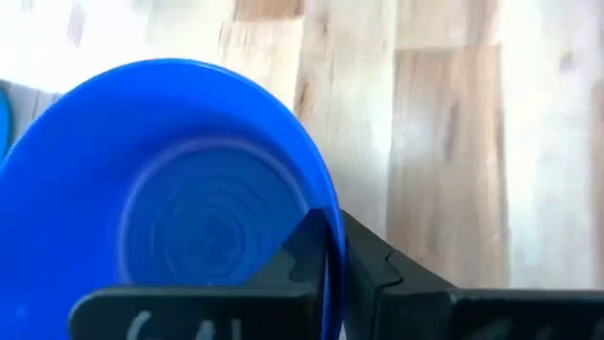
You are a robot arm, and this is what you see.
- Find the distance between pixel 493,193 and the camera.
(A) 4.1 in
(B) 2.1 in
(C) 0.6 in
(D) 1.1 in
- (A)
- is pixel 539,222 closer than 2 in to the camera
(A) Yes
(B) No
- (B)
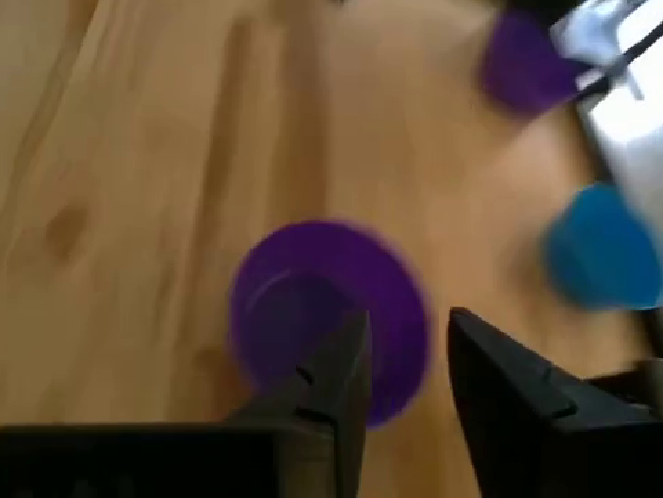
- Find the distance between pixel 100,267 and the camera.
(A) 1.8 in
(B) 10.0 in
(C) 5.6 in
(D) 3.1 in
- (B)
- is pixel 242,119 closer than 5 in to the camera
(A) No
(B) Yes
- (A)
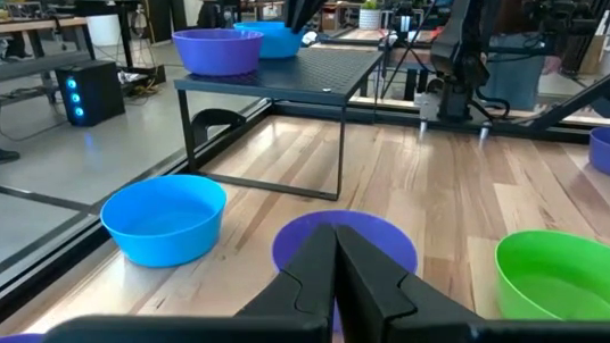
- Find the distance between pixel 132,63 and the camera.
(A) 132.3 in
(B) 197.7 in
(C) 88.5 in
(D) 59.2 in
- (A)
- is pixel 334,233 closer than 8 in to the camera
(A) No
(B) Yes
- (B)
